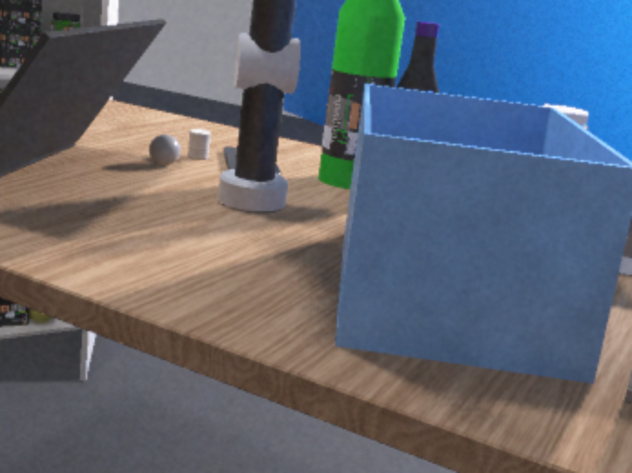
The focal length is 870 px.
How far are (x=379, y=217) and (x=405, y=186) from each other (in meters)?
0.03

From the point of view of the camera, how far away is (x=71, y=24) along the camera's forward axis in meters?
2.08

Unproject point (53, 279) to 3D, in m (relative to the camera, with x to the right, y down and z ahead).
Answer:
(-0.226, 0.037, 0.740)

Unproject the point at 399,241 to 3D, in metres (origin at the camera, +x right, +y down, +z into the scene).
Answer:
(0.063, 0.003, 0.657)

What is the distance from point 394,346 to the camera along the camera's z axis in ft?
2.24

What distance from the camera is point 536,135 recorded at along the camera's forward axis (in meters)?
0.92

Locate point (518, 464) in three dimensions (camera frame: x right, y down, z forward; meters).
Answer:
(0.129, 0.145, 0.568)

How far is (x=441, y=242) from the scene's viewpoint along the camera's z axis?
2.150 feet

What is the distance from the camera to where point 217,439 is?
6.153 feet

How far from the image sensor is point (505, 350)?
2.223 ft

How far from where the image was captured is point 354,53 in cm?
112.3

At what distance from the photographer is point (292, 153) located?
1.35 meters

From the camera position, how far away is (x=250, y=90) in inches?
38.68
